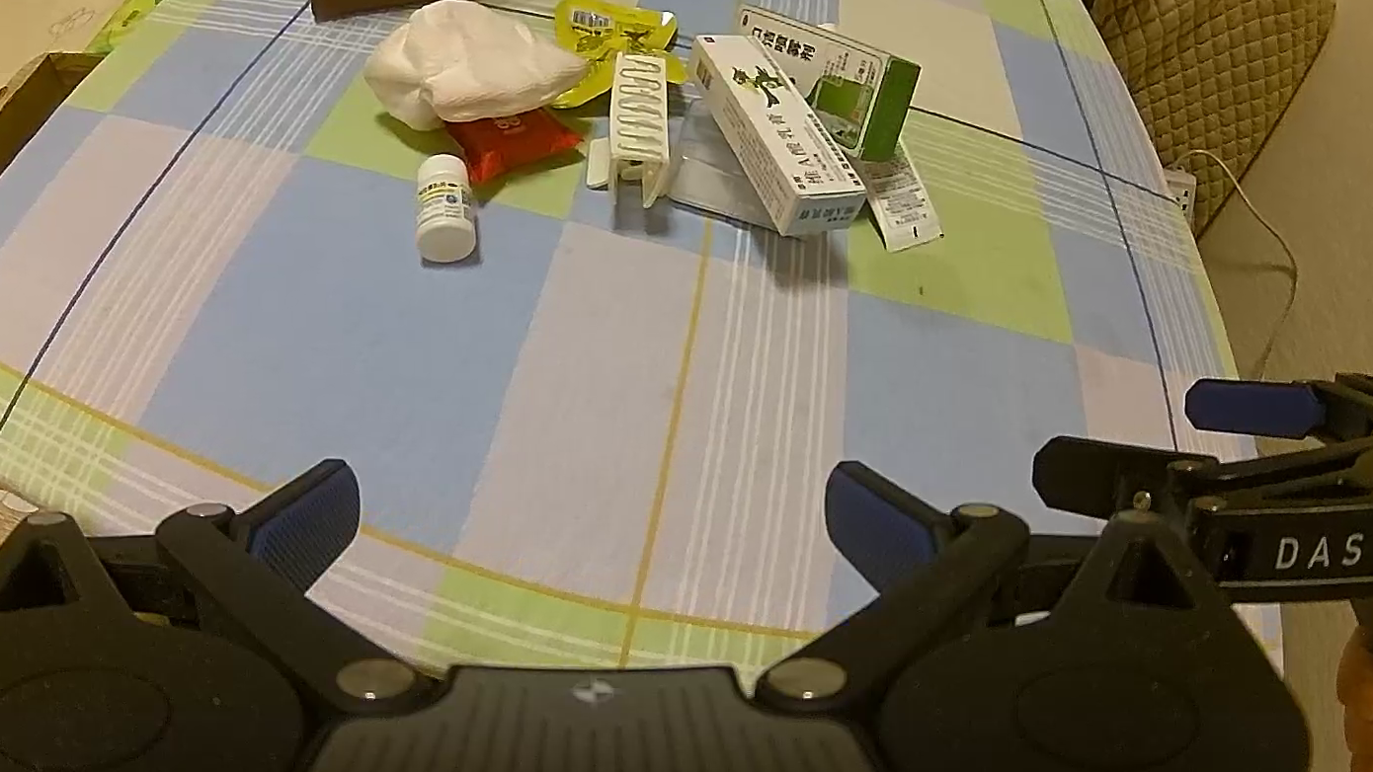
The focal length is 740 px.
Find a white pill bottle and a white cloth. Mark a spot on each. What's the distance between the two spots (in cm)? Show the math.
White pill bottle: pixel (444, 212), depth: about 32.0 cm
White cloth: pixel (461, 60), depth: about 33.7 cm
Gap in the image plane: about 7.6 cm
Depth gap = 33.7 - 32.0 = 1.7 cm
Total distance = sqrt(gap in the image plane^2 + depth gap^2) = sqrt(7.6^2 + 1.7^2) = 7.8 cm
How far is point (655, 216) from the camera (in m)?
0.370
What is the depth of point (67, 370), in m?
0.276
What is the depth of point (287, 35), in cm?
43.1
